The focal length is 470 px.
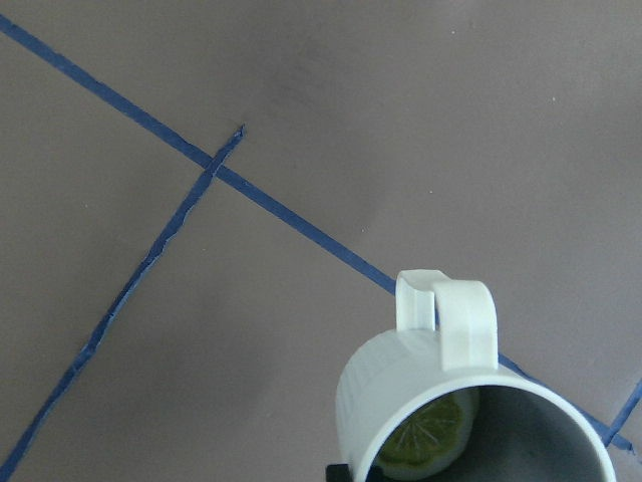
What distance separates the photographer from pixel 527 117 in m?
0.367

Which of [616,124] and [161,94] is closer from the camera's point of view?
[161,94]

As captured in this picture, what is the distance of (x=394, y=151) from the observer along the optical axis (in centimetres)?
35.7

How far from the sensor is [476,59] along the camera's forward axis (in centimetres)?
35.9

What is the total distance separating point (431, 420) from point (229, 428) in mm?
203

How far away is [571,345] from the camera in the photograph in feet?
1.270

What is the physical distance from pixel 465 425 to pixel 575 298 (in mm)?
228

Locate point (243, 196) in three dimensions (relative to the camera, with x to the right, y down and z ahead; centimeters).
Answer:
(-5.8, -3.5, 34.7)

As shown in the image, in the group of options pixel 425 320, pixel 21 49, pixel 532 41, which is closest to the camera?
pixel 425 320

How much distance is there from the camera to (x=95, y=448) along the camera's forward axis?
13.72 inches

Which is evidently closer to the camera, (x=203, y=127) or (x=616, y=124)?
(x=203, y=127)

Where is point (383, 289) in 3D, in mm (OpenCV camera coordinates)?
(49, 36, 365)

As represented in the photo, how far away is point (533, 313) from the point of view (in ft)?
1.249

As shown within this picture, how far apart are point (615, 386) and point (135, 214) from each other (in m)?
0.414

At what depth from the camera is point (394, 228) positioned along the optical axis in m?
0.362

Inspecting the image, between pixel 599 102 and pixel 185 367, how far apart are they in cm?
38.6

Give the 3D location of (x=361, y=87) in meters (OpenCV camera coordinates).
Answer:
(0.030, -0.117, 0.351)

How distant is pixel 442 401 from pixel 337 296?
16.0cm

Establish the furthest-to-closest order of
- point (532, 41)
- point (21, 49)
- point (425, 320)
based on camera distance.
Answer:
point (532, 41), point (21, 49), point (425, 320)

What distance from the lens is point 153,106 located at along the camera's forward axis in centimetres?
33.5

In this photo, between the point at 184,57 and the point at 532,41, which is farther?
the point at 532,41

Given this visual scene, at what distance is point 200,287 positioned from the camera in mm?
349

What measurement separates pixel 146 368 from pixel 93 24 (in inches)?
9.82
